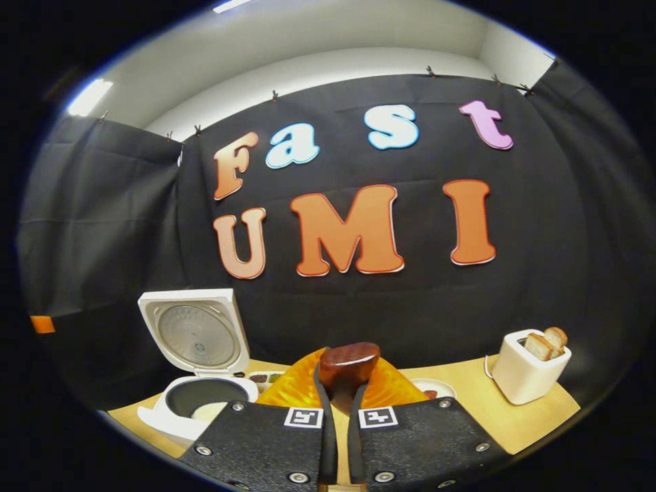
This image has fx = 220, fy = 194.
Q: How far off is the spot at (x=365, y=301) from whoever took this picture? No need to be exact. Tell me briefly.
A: It's 27 inches away.
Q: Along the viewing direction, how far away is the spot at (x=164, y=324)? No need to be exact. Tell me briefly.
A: Maybe 14 inches.
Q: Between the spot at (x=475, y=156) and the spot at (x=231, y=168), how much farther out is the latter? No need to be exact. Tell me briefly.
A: The spot at (x=231, y=168) is 12 inches farther back.
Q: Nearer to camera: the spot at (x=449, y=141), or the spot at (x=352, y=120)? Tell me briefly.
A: The spot at (x=449, y=141), by the look of it.
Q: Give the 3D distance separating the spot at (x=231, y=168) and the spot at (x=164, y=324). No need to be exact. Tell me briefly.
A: 32 inches or so.
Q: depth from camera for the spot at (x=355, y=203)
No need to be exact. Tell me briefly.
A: Maybe 28 inches.
